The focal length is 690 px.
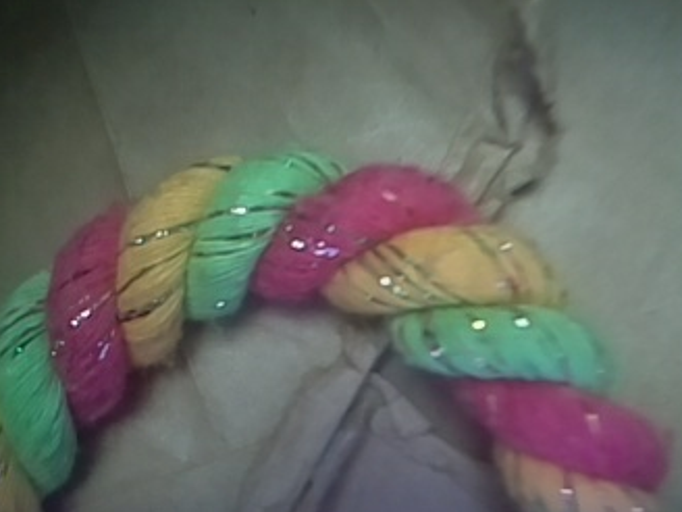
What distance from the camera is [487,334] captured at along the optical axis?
2.71 inches

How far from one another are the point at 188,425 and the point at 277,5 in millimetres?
58

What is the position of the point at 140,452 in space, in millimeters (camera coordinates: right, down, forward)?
(-25, 25, 85)

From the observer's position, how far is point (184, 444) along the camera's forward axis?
0.280ft

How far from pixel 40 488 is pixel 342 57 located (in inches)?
2.65

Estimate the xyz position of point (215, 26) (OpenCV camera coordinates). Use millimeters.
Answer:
(-17, -31, 98)

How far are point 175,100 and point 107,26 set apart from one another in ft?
0.049

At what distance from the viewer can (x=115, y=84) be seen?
0.319 feet

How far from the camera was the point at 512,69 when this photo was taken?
95mm

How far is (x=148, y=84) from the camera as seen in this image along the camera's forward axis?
97 mm

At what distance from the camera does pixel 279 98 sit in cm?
9.5

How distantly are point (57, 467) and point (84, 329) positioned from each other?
1.8cm

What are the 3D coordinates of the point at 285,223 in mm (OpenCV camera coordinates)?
(-6, -4, 78)

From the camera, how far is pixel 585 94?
9.3 cm

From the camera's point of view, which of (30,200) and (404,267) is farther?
(30,200)

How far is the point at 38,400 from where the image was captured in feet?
0.257

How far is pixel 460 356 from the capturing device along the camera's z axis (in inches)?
2.74

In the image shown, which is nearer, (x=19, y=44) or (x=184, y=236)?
(x=184, y=236)

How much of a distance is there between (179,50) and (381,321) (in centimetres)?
4.8

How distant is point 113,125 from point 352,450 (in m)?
0.054

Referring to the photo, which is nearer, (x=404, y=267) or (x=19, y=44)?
(x=404, y=267)
